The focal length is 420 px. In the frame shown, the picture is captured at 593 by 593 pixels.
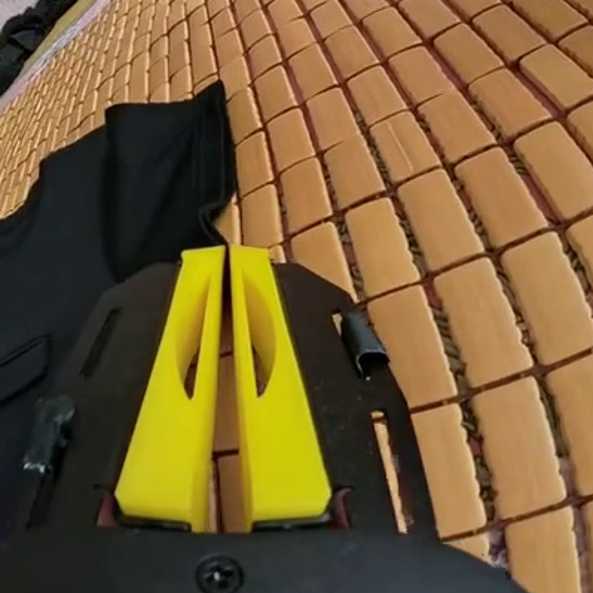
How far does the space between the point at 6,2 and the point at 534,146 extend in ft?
6.995

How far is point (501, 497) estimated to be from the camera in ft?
0.397

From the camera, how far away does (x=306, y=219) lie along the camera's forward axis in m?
0.195

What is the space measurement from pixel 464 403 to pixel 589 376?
4.3 cm

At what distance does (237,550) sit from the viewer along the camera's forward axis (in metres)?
0.051

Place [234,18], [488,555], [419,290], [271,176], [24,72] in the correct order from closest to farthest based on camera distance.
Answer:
[488,555], [419,290], [271,176], [234,18], [24,72]

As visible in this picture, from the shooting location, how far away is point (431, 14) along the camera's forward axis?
203 millimetres

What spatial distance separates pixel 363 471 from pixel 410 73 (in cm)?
19.9

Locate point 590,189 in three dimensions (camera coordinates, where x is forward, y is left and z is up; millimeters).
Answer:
(135, -113, 36)

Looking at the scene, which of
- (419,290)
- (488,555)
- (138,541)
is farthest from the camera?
(419,290)

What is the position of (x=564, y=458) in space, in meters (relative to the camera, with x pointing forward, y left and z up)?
(0.116, -0.087, -0.052)

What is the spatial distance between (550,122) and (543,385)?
0.105m

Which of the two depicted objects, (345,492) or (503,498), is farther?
(503,498)

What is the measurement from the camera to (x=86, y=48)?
0.511 meters

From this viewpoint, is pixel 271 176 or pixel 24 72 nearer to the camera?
pixel 271 176

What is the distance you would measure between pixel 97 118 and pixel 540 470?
449 millimetres

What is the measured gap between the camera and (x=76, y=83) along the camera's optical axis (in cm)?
45.9

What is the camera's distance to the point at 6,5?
125.6cm

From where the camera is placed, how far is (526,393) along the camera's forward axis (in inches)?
5.05

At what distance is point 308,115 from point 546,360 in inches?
6.81

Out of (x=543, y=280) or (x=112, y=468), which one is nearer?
(x=112, y=468)

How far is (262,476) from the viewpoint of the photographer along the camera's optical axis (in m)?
0.066

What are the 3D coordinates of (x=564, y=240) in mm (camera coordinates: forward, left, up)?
(136, -98, 18)
